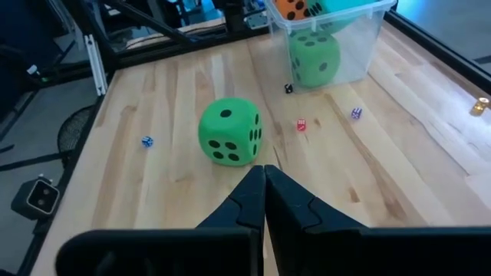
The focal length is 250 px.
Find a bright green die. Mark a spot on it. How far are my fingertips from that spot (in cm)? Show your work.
Where the fingertips would meet: at (268, 178), depth: about 10.9 cm
Bright green die: at (231, 123), depth: about 34.8 cm
Forward = object depth - fingertip depth = 34.8 - 10.9 = 23.9 cm
Right of the fingertips: about -2.8 cm
Down from the fingertips: about -3.5 cm
Total distance = sqrt(forward^2 + right^2 + down^2) = sqrt(23.9^2 + (-2.8)^2 + (-3.5)^2) = 24.3 cm
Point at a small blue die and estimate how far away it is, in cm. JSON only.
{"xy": [147, 141], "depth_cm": 46.0}
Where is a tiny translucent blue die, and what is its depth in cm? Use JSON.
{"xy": [357, 111], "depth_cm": 41.3}
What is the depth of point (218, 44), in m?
0.687
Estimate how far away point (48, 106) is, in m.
2.281
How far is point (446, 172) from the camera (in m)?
0.326
